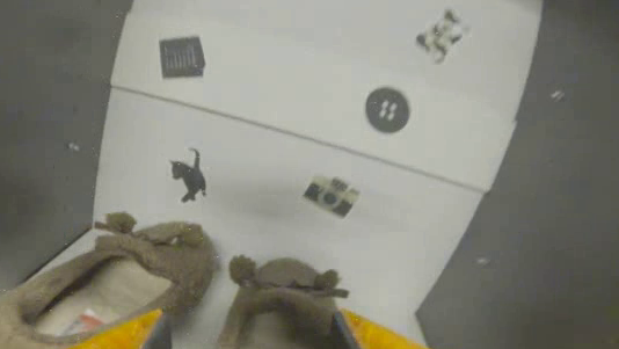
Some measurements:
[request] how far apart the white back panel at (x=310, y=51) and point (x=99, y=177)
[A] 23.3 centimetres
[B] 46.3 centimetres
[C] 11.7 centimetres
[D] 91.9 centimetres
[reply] A
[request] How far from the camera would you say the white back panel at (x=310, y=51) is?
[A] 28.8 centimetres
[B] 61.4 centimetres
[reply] A
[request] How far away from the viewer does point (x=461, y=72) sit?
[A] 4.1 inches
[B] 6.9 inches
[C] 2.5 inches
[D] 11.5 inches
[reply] D
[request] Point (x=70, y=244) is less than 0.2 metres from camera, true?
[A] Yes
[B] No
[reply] B
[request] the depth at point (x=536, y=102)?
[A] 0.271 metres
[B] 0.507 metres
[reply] A
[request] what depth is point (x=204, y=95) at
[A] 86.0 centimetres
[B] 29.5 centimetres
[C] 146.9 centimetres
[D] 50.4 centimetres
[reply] B
